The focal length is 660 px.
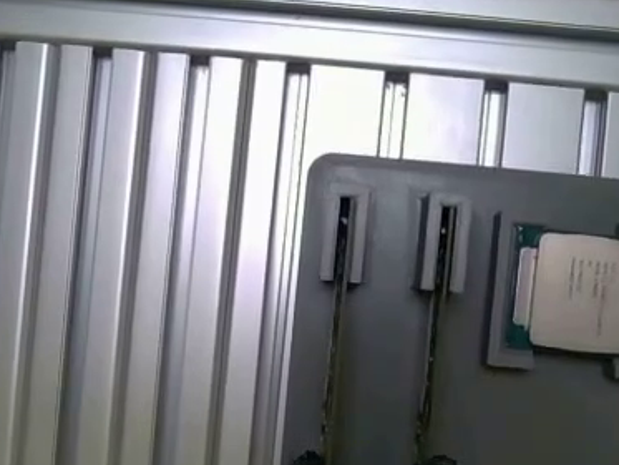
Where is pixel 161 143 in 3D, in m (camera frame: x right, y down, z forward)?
(-0.060, -0.035, 0.270)

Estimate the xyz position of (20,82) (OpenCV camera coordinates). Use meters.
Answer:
(-0.118, -0.061, 0.273)

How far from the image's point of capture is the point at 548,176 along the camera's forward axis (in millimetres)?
252

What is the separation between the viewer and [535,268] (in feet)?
0.772

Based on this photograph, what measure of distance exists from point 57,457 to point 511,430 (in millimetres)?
181

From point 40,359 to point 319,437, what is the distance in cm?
11.7

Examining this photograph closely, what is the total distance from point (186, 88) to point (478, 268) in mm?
137

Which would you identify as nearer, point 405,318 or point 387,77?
point 405,318

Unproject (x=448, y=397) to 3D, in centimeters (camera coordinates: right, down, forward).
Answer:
(5.3, 6.3, 24.4)

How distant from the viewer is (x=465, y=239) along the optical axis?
0.744 feet

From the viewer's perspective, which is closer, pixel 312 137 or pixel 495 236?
pixel 495 236

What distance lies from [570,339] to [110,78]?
0.676 feet

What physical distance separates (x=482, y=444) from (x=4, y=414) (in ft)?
0.626

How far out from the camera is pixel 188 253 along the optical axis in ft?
0.872

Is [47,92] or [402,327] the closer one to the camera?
[402,327]

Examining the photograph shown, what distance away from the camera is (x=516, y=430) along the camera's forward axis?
0.793 feet

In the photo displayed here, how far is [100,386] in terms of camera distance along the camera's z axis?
10.23 inches

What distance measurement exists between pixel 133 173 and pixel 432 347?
138mm

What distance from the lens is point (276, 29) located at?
271mm

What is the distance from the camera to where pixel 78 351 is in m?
0.264

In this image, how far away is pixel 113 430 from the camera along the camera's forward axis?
0.846ft
